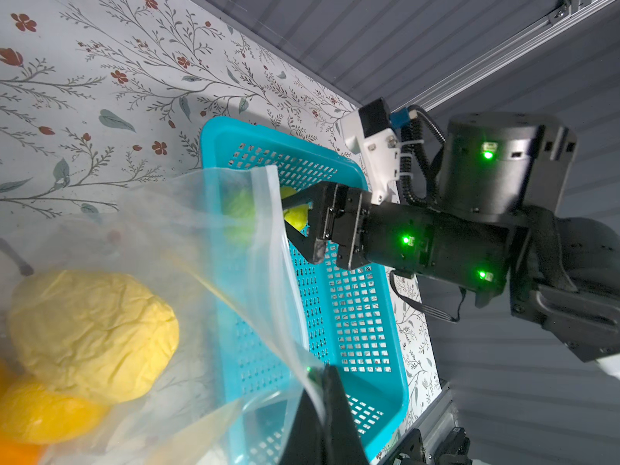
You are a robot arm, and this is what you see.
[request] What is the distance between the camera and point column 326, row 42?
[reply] 53.9 centimetres
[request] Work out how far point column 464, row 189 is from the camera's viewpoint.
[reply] 17.4 centimetres
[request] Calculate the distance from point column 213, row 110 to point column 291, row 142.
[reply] 14.2 centimetres
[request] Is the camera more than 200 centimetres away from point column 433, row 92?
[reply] no
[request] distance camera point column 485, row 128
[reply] 15.5 centimetres
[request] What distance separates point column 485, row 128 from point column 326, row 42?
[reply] 49.8 centimetres
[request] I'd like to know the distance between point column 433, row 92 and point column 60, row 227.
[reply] 81.4 centimetres
